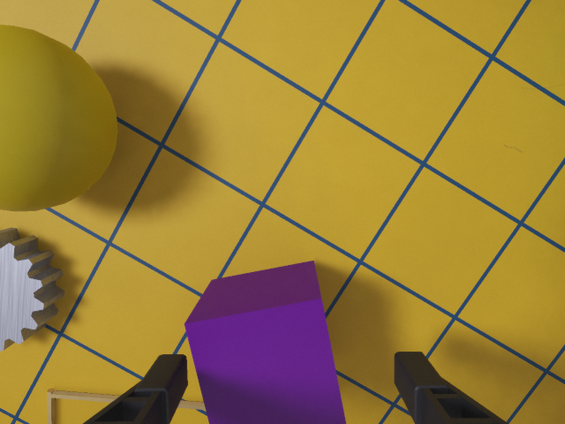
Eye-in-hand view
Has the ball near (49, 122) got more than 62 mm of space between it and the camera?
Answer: yes
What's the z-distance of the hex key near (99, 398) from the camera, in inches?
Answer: 6.7
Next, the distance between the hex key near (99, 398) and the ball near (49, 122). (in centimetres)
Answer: 12.1
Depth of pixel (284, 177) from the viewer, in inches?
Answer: 6.2
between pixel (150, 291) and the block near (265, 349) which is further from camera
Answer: pixel (150, 291)
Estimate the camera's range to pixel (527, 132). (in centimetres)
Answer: 15.3
